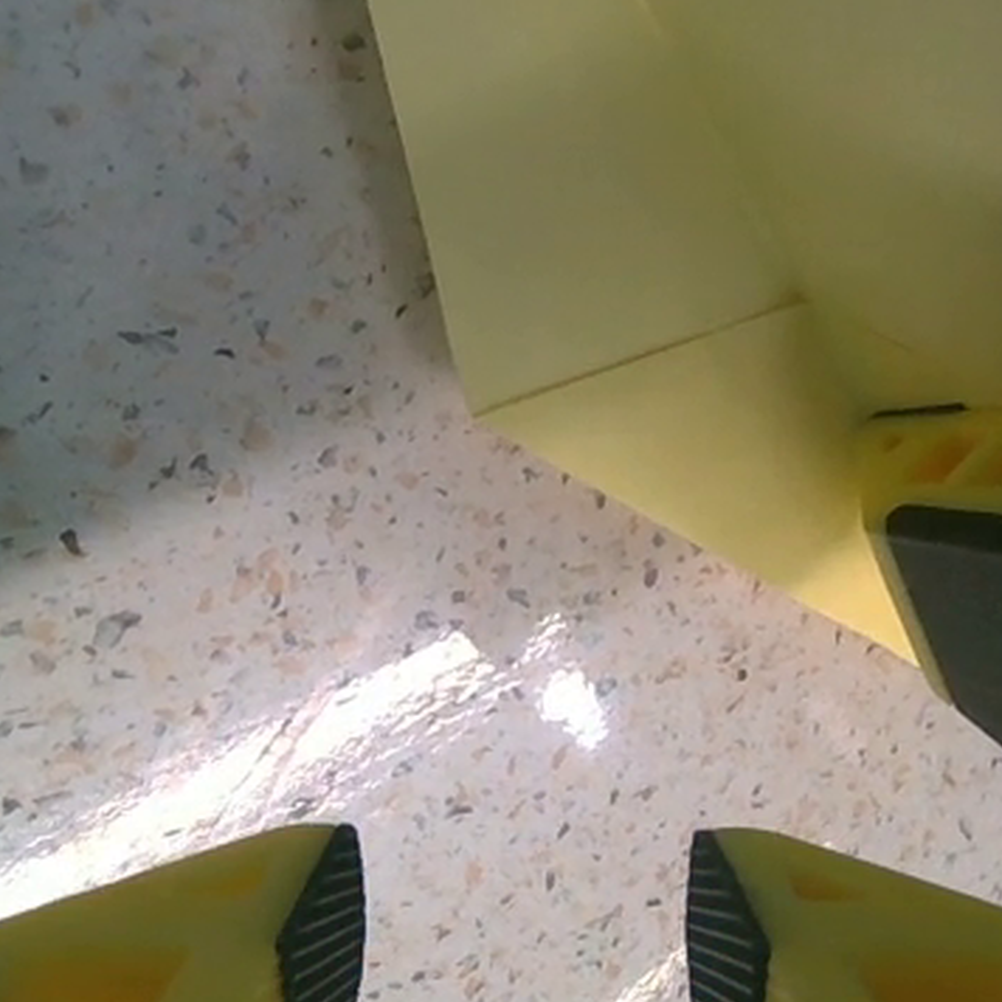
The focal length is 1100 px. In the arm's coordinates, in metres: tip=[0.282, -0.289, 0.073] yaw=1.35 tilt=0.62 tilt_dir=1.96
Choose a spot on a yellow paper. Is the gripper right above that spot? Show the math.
Yellow paper: pixel (738, 68)
Going straight down, the gripper lands at: (290, 677)
Gap right in the image ≈ 0.054 m
Gap up in the image ≈ 0.080 m
Image right, in the arm's axes = (cos(yaw), sin(yaw)) = (cos(1.35), sin(1.35)) = (0.219, 0.976)
Image up, in the arm's axes = (-sin(yaw), cos(yaw)) = (-0.976, 0.219)
Move = gap right × image right + gap up × image up = 0.054 × (0.219, 0.976) + 0.080 × (-0.976, 0.219) = (-0.066, 0.070) m
New position = tip + move = (0.282, -0.289) + (-0.066, 0.070) = (0.216, -0.219) m
Length of the move = √((-0.066)² + 0.070²) = 0.096 m
Lined up (within 0.02 m)? 0.096 ≥ 0.02, so no
